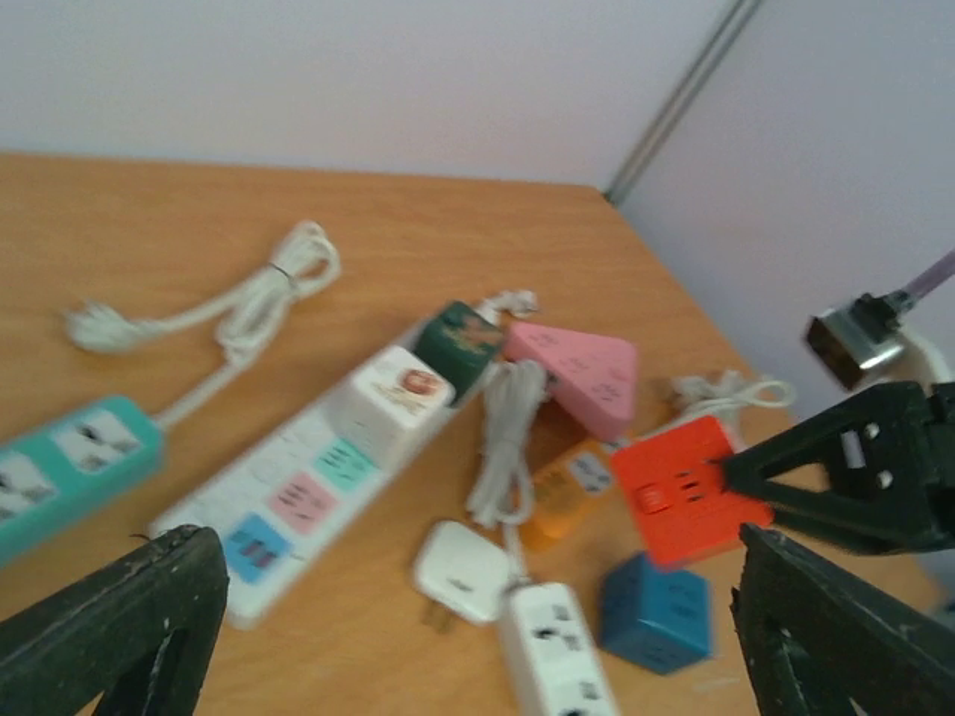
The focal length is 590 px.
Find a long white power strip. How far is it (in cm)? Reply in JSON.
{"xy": [290, 495], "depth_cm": 37.6}
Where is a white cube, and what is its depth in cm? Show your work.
Pixel: (393, 399)
Edges: (356, 446), (423, 363)
Span in the image = sqrt((423 - 356)^2 + (446 - 363)^2) = 107 px
Physical span ≈ 7.5 cm
Depth = focal length * physical span / span in the image = 590 * 7.5 / 107 = 41.4 cm
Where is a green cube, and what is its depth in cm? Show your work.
Pixel: (458, 342)
Edges: (425, 325), (482, 372)
Span in the image = sqrt((482 - 425)^2 + (372 - 325)^2) = 74 px
Physical span ≈ 5.6 cm
Depth = focal length * physical span / span in the image = 590 * 5.6 / 74 = 44.6 cm
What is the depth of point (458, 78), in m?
0.666
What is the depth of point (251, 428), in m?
0.428
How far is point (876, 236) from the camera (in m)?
0.687
